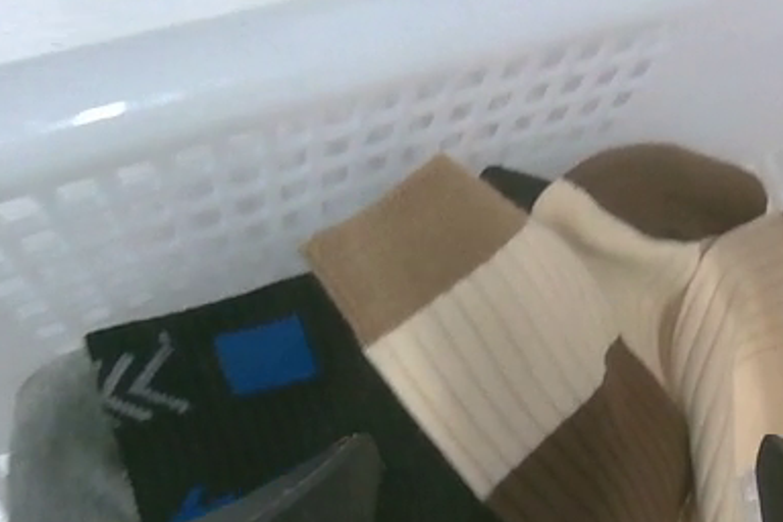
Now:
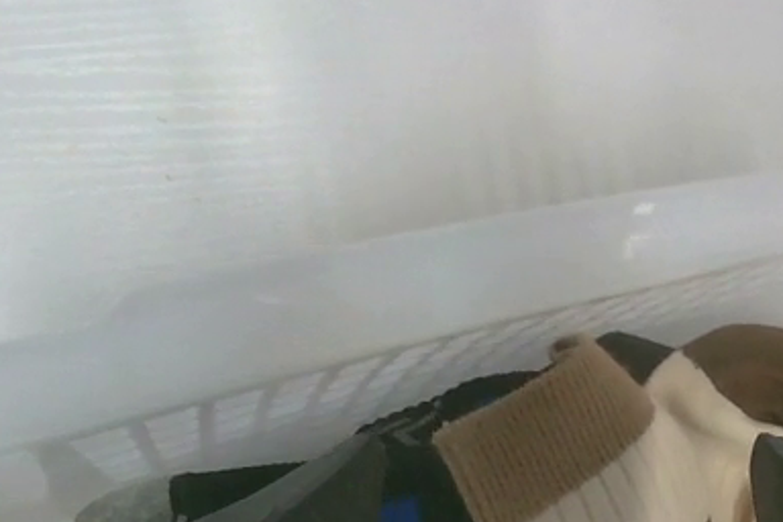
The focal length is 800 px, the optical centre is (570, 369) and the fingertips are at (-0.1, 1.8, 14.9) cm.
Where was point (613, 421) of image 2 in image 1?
[478, 226]
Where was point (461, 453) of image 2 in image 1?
[326, 262]
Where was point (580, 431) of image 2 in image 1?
[443, 236]
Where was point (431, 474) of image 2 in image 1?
[310, 292]
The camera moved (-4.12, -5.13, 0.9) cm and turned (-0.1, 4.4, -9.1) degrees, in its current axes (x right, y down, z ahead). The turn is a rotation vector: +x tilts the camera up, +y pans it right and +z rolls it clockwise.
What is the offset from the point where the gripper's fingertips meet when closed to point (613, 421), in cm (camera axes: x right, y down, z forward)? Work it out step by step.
In image 1: (478, 226)
Lens distortion: small
Without the rotation = (478, 226) rotated by (0.1, -4.4, 9.1) degrees = (440, 205)
Parallax in y = 205 - 421 = -216 px
Pixels from centre = 205 - 369 = -164 px
Depth = (focal length * move down - pixels from centre * move ahead) / parallax = (800 * (-5.13) - (-164) * 0.9) / (-216) = (-4104 - (-147.6)) / (-216) = -3956.4 / (-216) = 18.3 cm
Right of the camera = (x - centre x) * depth / focal length = (613 - 570) * 18.3 / 800 = 1.0 cm
Down from the camera = (y - centre y) * depth / focal length = (421 - 369) * 18.3 / 800 = 1.2 cm
Offset = (right, down, depth) - fingertips = (1.0, 1.2, 18.3) - (-0.1, 1.8, 14.9) = (1.1, -0.6, 3.4) cm
Between the fingers? no
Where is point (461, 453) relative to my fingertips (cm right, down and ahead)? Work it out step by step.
In image 1: (326, 262)
Lens distortion: small
Without the rotation = (326, 262) rotated by (0.1, -4.4, 9.1) degrees = (278, 215)
Parallax in y = 215 - 453 = -238 px
Pixels from centre = 215 - 369 = -154 px
Depth = (focal length * move down - pixels from centre * move ahead) / parallax = (800 * (-5.13) - (-154) * 0.9) / (-238) = (-4104 - (-138.6)) / (-238) = -3965.4 / (-238) = 16.7 cm
Right of the camera = (x - centre x) * depth / focal length = (461 - 570) * 16.7 / 800 = -2.3 cm
Down from the camera = (y - centre y) * depth / focal length = (453 - 369) * 16.7 / 800 = 1.8 cm
Offset = (right, down, depth) - fingertips = (-2.3, 1.8, 16.7) - (-0.1, 1.8, 14.9) = (-2.2, 0.0, 1.8) cm
Between the fingers? maybe
